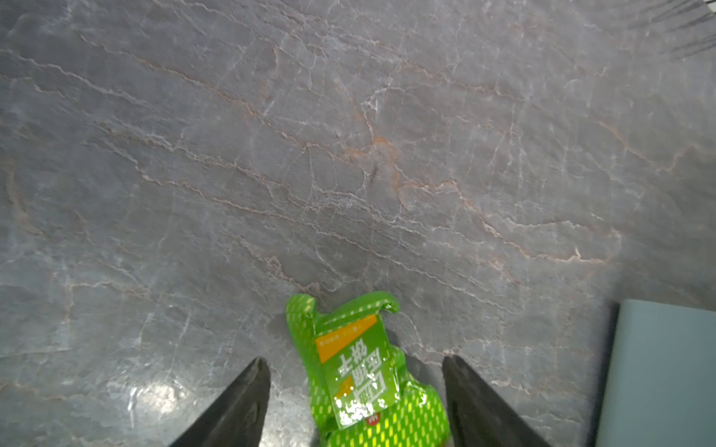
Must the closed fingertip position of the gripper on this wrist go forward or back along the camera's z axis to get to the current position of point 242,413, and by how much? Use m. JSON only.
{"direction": "back", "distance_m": 0.021}

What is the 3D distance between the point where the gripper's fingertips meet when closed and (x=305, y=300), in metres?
0.037

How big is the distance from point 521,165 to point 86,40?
236 mm

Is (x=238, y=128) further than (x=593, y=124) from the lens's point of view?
No

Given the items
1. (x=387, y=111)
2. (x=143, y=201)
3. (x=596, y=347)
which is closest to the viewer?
(x=143, y=201)

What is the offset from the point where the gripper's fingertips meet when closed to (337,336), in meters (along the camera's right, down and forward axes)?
(-0.008, -0.005, 0.014)

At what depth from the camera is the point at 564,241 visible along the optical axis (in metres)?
0.166

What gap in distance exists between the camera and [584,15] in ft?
0.604

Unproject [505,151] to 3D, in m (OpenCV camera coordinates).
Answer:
(0.096, -0.045, 0.160)

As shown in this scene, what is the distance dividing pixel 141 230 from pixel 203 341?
0.054m

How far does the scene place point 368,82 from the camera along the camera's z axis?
0.141 metres

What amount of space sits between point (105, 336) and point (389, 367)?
0.403 feet

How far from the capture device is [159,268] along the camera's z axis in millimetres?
112

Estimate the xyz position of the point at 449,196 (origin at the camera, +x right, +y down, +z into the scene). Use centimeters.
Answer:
(5.5, -1.6, 14.8)

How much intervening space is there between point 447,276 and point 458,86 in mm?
109

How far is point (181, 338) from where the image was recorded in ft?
0.368

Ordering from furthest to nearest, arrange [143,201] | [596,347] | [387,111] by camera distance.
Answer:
1. [596,347]
2. [387,111]
3. [143,201]

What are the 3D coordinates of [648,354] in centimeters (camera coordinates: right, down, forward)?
(16.9, 7.0, 14.4)

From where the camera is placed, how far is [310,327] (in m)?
0.115

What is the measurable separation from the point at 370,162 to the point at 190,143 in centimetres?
8.9

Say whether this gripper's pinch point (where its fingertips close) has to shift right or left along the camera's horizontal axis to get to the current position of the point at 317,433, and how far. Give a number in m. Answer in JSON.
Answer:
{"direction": "left", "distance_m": 0.019}

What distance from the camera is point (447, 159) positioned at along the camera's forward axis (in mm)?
149

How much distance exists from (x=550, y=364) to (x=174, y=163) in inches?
9.34

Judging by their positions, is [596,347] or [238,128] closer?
[238,128]

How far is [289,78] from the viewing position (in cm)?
13.1

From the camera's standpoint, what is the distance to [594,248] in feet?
0.563

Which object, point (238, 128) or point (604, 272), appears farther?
point (604, 272)
